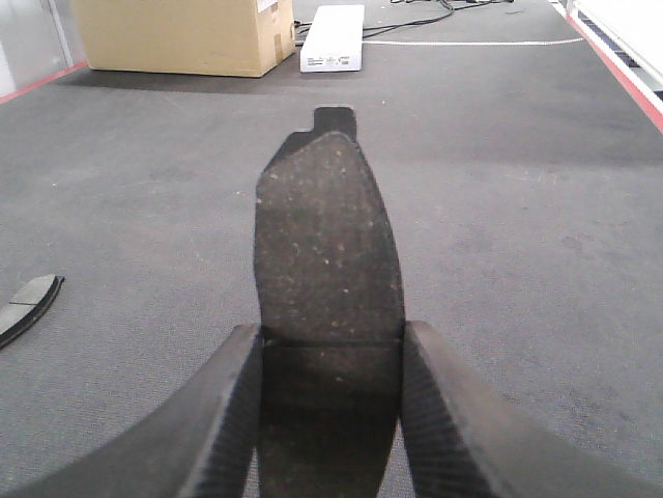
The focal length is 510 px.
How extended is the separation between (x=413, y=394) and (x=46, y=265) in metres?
0.586

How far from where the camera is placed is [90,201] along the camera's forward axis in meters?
0.705

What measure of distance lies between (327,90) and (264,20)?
238 mm

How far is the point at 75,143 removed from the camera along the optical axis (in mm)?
890

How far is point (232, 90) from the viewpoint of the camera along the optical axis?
1.106 metres

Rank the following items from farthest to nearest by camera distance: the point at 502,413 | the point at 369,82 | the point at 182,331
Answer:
the point at 369,82 → the point at 182,331 → the point at 502,413

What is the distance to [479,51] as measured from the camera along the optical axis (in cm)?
129.2

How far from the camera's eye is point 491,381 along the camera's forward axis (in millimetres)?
419

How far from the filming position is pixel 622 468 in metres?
0.352

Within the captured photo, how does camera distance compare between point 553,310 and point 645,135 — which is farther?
point 645,135

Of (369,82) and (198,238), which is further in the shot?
(369,82)

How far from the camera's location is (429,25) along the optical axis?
1.586m

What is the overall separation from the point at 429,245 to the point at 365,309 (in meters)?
0.466

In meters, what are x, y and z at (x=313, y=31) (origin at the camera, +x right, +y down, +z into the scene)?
(-0.043, -0.521, 1.333)

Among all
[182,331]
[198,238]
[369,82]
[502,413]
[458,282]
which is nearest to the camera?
[502,413]

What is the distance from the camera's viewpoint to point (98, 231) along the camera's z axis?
63.9 cm

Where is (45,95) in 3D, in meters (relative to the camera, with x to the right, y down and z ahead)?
(-0.625, -0.299, 1.133)

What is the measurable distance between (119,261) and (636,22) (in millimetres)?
1161

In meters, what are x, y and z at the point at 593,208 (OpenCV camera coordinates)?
(0.326, -0.030, 0.638)

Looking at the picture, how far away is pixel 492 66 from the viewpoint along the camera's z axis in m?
1.174

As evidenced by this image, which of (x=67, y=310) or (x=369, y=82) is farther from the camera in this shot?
(x=369, y=82)

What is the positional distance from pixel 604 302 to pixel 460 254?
145 millimetres

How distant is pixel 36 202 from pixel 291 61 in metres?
0.759
